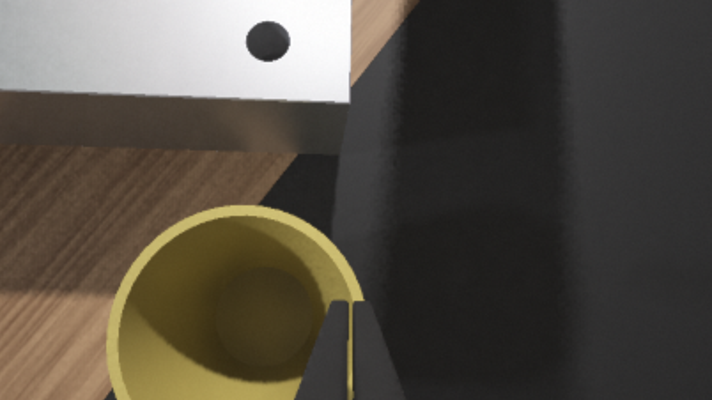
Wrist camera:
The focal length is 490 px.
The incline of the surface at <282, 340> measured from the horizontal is 0°.
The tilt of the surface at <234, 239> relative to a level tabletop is 80°.
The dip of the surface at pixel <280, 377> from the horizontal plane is 79°.
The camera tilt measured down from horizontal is 79°.
